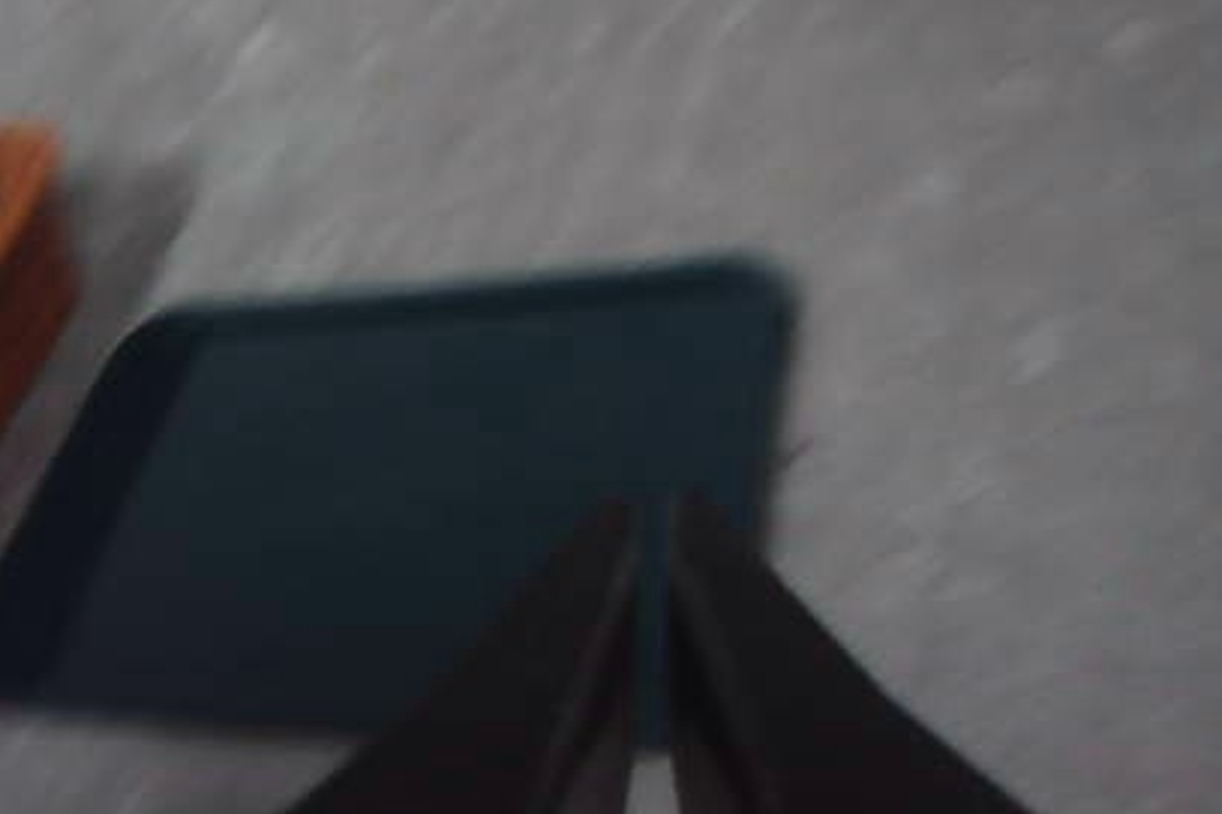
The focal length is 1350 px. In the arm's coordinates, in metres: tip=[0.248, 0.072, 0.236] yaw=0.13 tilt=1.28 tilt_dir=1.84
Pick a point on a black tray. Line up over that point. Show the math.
Black tray: at (415, 470)
Where the gripper would land: below the picture
Gap right in the picture ≈ -0.160 m
Gap up in the picture ≈ 0.202 m
Picture right, in the arm's axes = (cos(yaw), sin(yaw)) = (cos(0.13), sin(0.13)) = (0.992, 0.130)
Picture up, in the arm's axes = (-sin(yaw), cos(yaw)) = (-0.130, 0.992)
Move = gap right × picture right + gap up × picture up = -0.160 × (0.992, 0.130) + 0.202 × (-0.130, 0.992) = (-0.185, 0.180) m
Target = tip + move = (0.248, 0.072) + (-0.185, 0.180) = (0.063, 0.252) m
Distance to move = √((-0.185)² + 0.180²) = 0.258 m
Lined up to begin with (within 0.02 m)? 0.258 ≥ 0.02, so no
